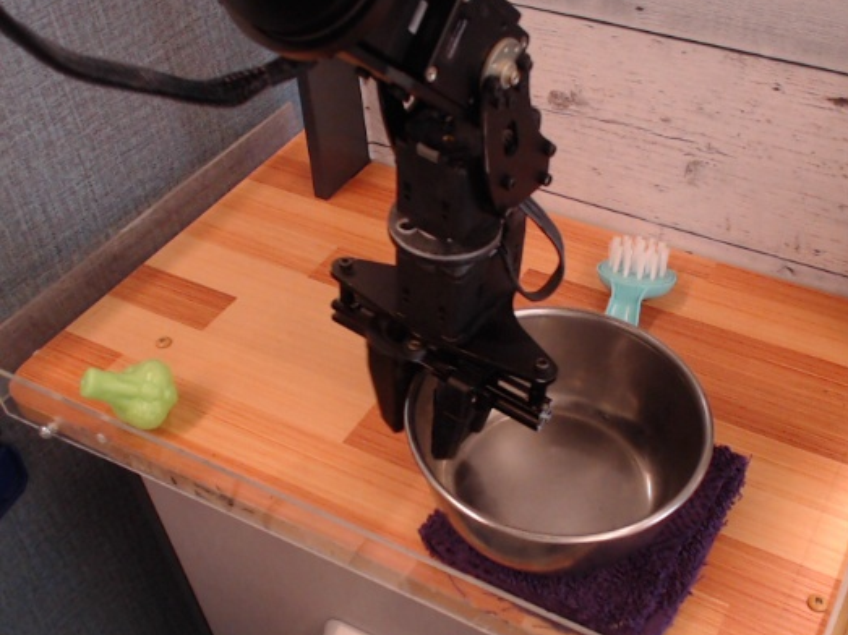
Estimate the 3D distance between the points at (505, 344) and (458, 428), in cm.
4.2
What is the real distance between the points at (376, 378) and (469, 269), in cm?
7.6
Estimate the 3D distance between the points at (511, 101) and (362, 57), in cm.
6.4
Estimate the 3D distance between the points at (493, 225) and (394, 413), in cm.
10.7
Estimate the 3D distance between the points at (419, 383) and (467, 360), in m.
0.052
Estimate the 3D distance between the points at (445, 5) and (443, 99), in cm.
2.5
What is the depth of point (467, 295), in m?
0.360
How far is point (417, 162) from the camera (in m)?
0.323
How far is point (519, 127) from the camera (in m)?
0.314
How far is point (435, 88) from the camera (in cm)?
27.0
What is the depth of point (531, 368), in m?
0.364
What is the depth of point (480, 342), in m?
0.370
